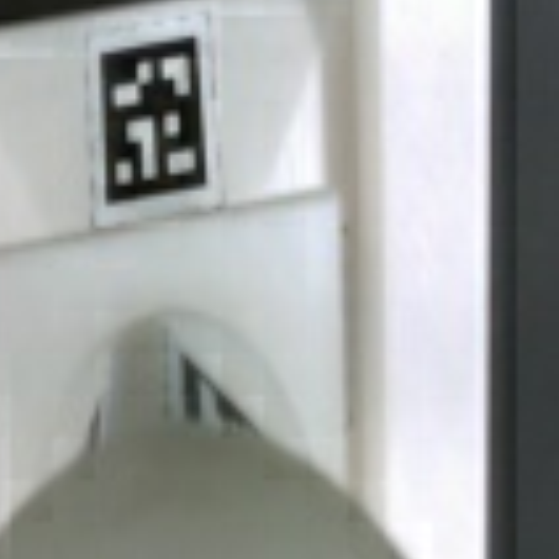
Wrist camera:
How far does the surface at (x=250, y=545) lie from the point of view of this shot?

approx. 71 mm

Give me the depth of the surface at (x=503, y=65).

approx. 193 mm

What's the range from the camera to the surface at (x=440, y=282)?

approx. 163 mm

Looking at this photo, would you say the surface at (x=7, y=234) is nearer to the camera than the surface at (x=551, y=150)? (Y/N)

Y

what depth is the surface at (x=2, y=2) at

approx. 174 mm

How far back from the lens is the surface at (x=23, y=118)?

approx. 164 mm

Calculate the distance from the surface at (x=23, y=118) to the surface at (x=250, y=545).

approx. 110 mm

